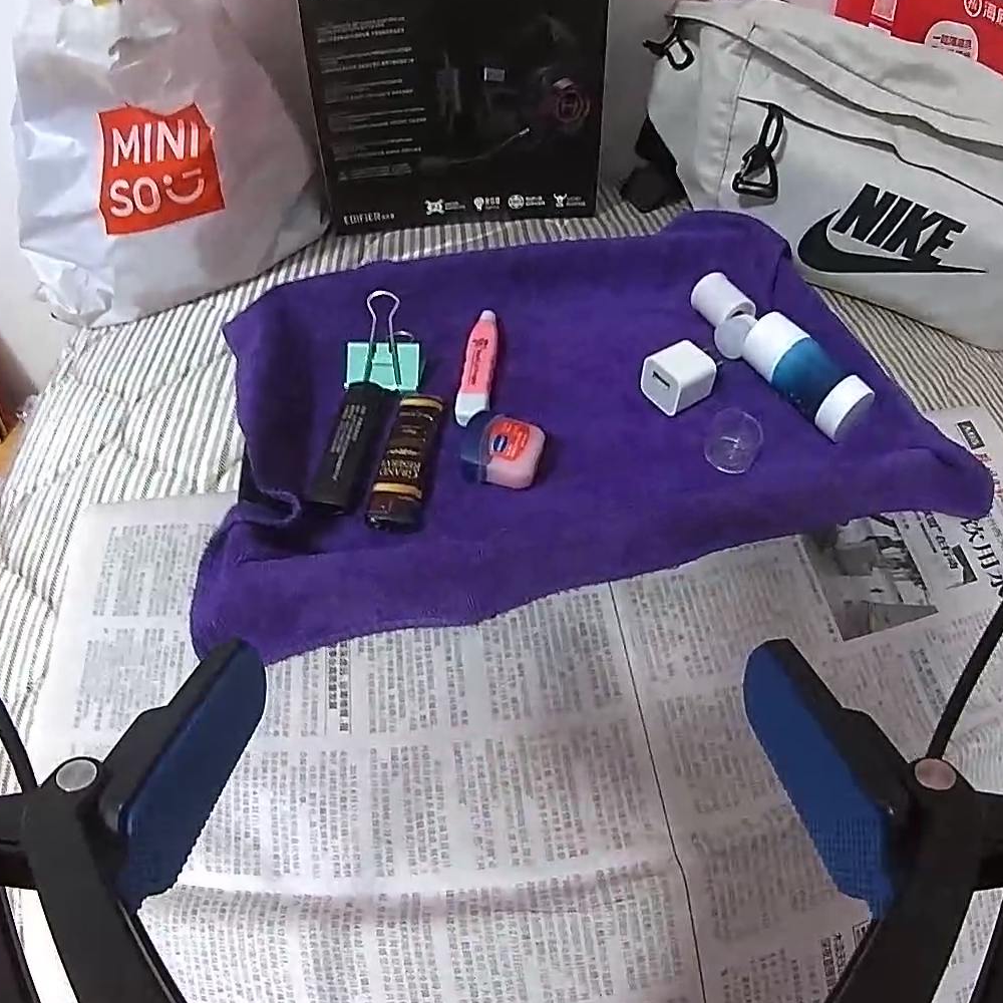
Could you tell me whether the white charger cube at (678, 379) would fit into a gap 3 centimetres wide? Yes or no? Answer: no
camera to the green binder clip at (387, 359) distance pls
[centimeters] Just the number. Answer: 32.8
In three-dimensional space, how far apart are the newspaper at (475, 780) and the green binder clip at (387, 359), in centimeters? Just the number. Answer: 21.9
